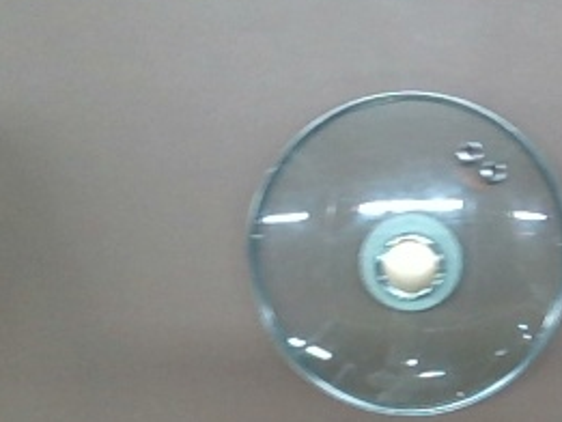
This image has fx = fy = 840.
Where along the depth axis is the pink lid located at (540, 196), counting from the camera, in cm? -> pink lid not visible
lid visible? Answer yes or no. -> yes
